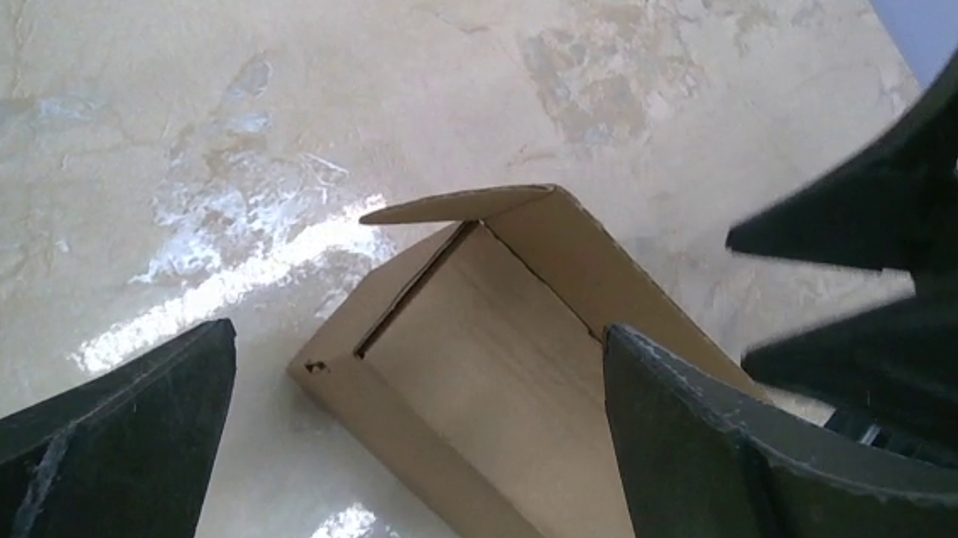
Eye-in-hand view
Question: What's the fingertip-to-target distance if the target is the box at [459, 358]? Round it.
Answer: The gap is 7 cm.

